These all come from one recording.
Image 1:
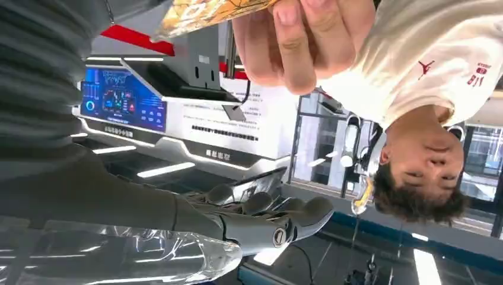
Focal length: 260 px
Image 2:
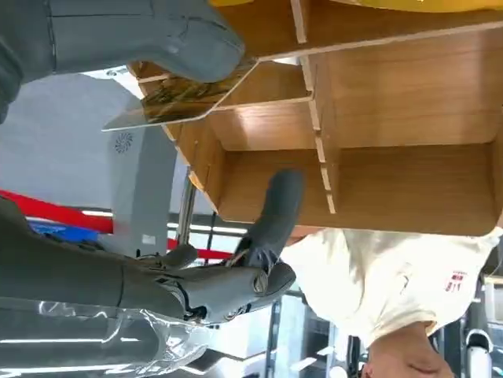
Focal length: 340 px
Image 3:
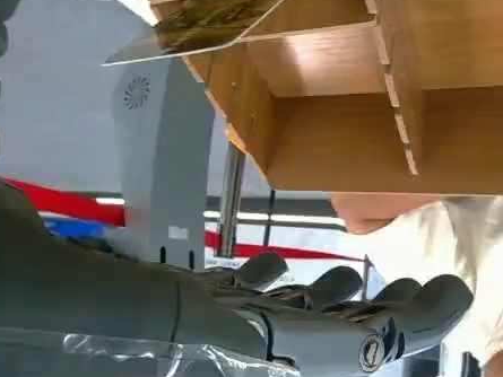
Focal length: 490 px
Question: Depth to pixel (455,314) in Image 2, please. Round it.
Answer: About 0.9 metres from the camera.

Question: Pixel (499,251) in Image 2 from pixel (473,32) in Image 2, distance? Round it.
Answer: 2.4 metres or so.

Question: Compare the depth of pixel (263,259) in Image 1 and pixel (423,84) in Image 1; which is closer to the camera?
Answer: It's pixel (423,84) in Image 1.

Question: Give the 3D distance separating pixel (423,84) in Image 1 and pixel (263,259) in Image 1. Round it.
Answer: Roughly 2.5 metres.

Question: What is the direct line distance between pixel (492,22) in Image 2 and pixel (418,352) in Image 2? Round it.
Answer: That's roughly 0.7 metres.

